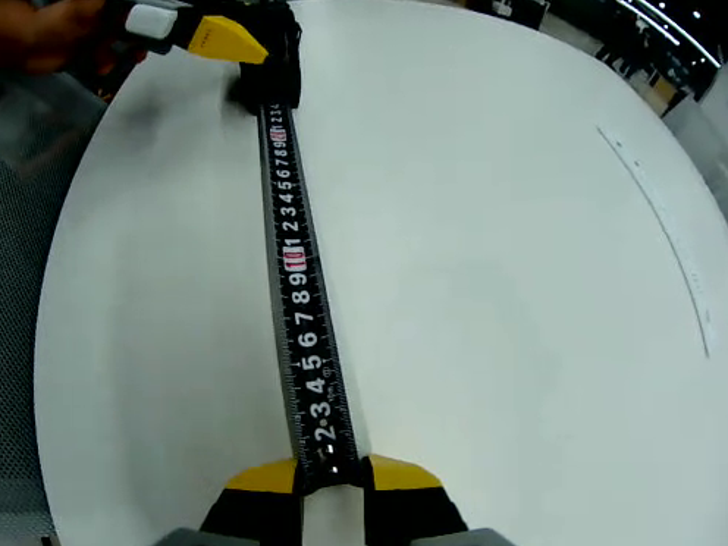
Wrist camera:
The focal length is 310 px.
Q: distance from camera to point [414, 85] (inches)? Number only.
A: 10.0
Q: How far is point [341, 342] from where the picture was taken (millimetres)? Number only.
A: 143
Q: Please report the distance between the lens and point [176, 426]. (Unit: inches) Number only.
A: 4.6
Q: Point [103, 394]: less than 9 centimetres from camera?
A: No.
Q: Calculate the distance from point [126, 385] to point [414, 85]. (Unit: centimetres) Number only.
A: 32.0
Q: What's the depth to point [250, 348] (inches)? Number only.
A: 5.4
